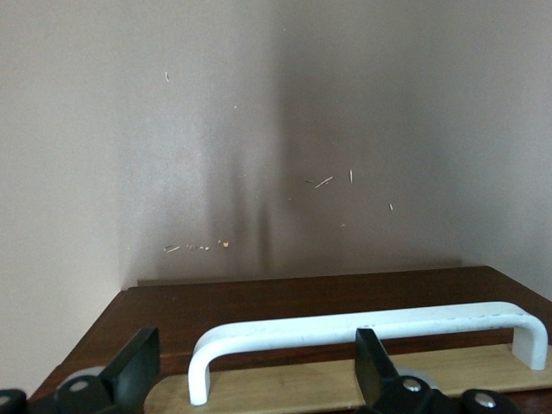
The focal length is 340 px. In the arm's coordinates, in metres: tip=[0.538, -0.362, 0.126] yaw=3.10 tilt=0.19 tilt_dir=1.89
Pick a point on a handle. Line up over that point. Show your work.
Handle: at (294, 332)
Going straight down, the gripper lands at: (257, 337)
Gap right in the picture ≈ 0.017 m
Gap up in the picture ≈ 0.010 m
Picture right, in the arm's axes = (cos(yaw), sin(yaw)) = (cos(3.10), sin(3.10)) = (-0.999, 0.042)
Picture up, in the arm's axes = (-sin(yaw), cos(yaw)) = (-0.042, -0.999)
Move = gap right · picture right + gap up · picture up = 0.017 · (-0.999, 0.042) + 0.010 · (-0.042, -0.999) = (-0.017, -0.009) m
Goal = tip + move = (0.538, -0.362) + (-0.017, -0.009) = (0.521, -0.371) m
Length of the move = √((-0.017)² + (-0.009)²) = 0.019 m
Lined up to begin with (within 0.02 m)? 0.019 < 0.02, so yes
